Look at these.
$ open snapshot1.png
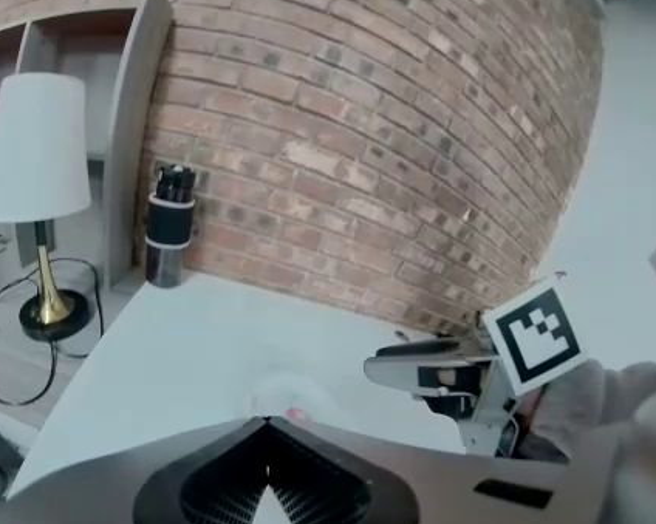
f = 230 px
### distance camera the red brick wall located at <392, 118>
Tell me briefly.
Depth: 20.8 in.

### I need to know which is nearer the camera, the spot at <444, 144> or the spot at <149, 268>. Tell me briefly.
Should be the spot at <149, 268>.

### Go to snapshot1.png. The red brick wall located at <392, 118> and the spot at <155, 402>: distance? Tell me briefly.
I get 27.8 in.

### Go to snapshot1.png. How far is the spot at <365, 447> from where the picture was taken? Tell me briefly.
I'd say 2.5 in.

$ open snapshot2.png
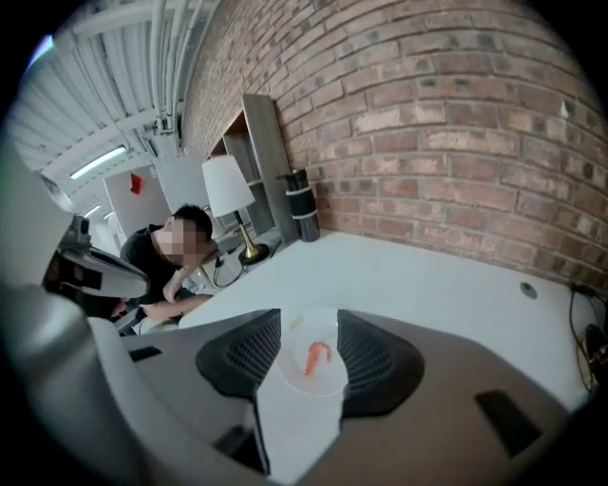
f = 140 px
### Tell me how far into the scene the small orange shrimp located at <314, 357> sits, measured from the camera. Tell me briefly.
7.5 in from the camera.

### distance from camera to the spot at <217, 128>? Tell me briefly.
32.7 in from the camera.

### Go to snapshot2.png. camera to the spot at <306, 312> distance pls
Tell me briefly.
Roughly 10.3 in.

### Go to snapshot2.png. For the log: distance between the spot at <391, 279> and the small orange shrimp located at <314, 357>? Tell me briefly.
About 9.1 in.

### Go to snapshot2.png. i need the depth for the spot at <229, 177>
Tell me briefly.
Looks like 15.6 in.

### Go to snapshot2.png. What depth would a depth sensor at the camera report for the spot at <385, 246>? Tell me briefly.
It's roughly 16.0 in from the lens.

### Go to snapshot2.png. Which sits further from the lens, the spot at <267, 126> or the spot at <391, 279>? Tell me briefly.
I think the spot at <267, 126>.

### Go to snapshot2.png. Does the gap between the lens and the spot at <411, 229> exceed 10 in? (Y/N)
Y

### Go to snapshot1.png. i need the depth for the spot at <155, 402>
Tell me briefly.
8.2 in from the camera.

